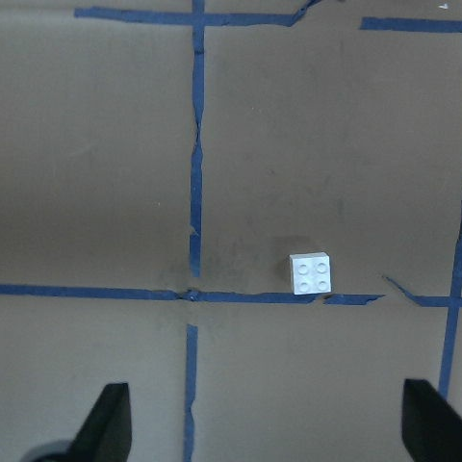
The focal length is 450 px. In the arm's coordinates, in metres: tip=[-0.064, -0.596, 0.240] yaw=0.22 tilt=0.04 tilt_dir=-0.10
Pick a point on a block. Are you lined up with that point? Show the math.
Block: at (311, 269)
Spot straight below the gripper: (235, 262)
Gap right in the image ≈ 0.065 m
Gap up in the image ≈ -0.004 m
Image right, in the arm's axes = (cos(yaw), sin(yaw)) = (cos(0.22), sin(0.22)) = (0.976, 0.218)
Image up, in the arm's axes = (-sin(yaw), cos(yaw)) = (-0.218, 0.976)
Move = gap right · image right + gap up · image up = 0.065 · (0.976, 0.218) + (-0.004) · (-0.218, 0.976) = (0.064, 0.010) m
New position = tip + move = (-0.064, -0.596) + (0.064, 0.010) = (0.000, -0.586) m
Length of the move = √(0.064² + 0.010²) = 0.065 m
Lined up (within 0.02 m)? 0.065 ≥ 0.02, so no
